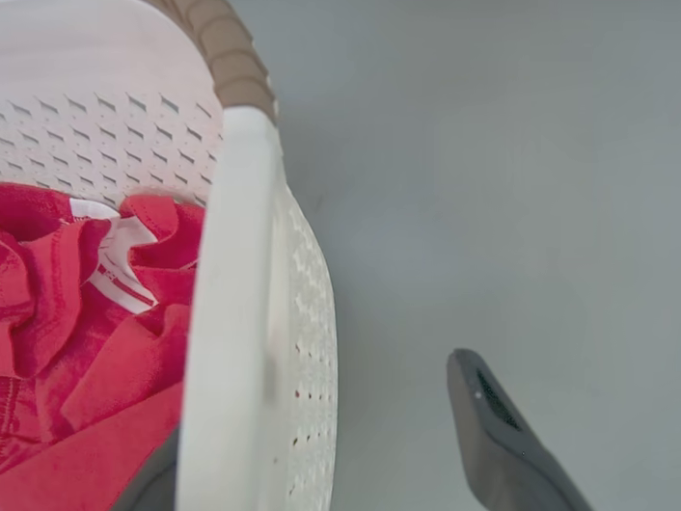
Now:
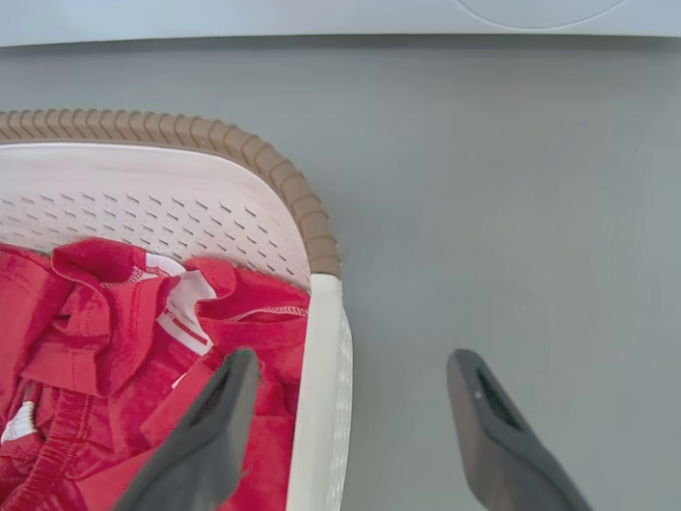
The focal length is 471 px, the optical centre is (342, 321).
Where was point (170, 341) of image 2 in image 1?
[107, 306]
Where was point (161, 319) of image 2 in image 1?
[95, 280]
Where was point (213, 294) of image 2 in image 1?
[152, 239]
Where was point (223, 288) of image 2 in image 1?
[163, 231]
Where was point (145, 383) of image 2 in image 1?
[78, 358]
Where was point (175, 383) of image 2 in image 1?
[103, 348]
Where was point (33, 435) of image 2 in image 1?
out of view
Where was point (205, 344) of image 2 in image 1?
[150, 304]
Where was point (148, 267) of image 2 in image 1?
[75, 217]
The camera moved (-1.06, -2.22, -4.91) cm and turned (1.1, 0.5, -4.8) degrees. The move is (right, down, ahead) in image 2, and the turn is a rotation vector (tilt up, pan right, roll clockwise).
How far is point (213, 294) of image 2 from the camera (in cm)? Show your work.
In image 1: (152, 239)
Lens distortion: small
With the camera's turn undone = (152, 239) rotated by (-1.1, -0.5, 4.8) degrees = (155, 232)
Parallax in y = 232 - 294 = -62 px
Pixels from centre = 232 - 321 = -89 px
Depth = (focal length * move down - pixels from centre * move ahead) / parallax = (471 * (-2.22) - (-89) * (-4.91)) / (-62) = (-1045.62 - 436.99) / (-62) = -1482.61 / (-62) = 23.9 cm
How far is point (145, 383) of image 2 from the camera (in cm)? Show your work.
In image 1: (78, 358)
Lens distortion: small
With the camera's turn undone = (78, 358) rotated by (-1.1, -0.5, 4.8) degrees = (70, 345)
Parallax in x = 70 - 145 = -75 px
Pixels from centre = 70 - 342 = -272 px
Depth = (focal length * move right - pixels from centre * move ahead) / parallax = (471 * (-1.06) - (-272) * (-4.91)) / (-75) = (-499.26 - 1335.52) / (-75) = -1834.78 / (-75) = 24.5 cm
